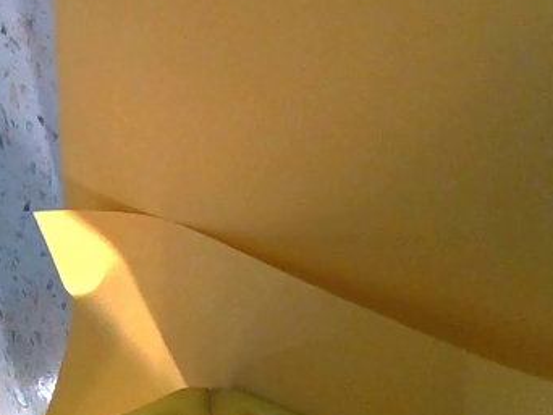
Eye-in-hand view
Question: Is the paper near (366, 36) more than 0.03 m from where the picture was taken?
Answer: yes

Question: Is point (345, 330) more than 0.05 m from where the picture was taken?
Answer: yes

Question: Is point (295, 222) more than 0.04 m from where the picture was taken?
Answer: yes

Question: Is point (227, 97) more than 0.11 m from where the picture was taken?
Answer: no

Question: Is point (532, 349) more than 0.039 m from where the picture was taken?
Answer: yes

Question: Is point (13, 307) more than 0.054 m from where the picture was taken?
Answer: yes

